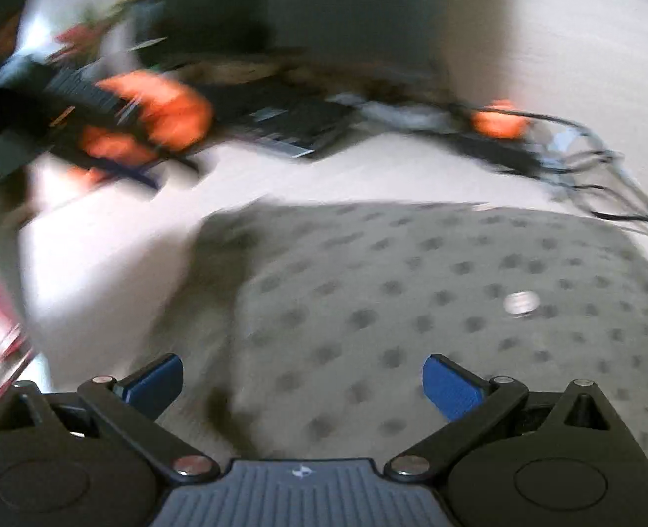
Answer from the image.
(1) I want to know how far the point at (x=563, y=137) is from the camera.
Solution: 325 mm
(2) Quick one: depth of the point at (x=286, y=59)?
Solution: 495 mm
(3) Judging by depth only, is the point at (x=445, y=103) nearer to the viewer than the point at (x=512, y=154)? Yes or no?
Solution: no
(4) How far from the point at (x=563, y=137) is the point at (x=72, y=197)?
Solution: 574 mm
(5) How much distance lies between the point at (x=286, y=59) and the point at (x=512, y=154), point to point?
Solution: 344 mm
